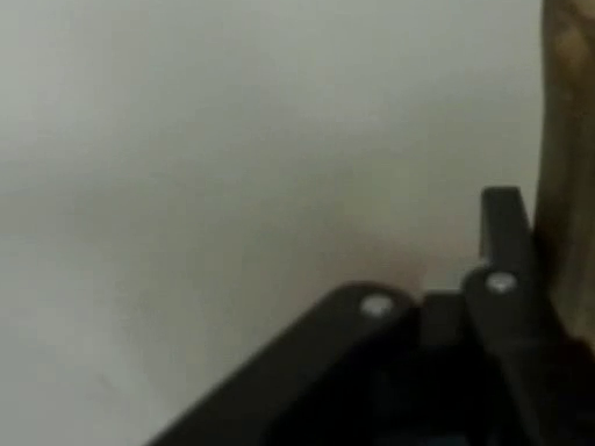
[request] What's the distance to the surface at (x=571, y=260) from the camera position?
[reply] about 14.1 centimetres
[request] What's the distance to the surface at (x=350, y=72) from the camera position?
[reply] about 21.7 centimetres
[request] What's the distance to the surface at (x=198, y=144) from the camera position?
[reply] about 24.0 centimetres
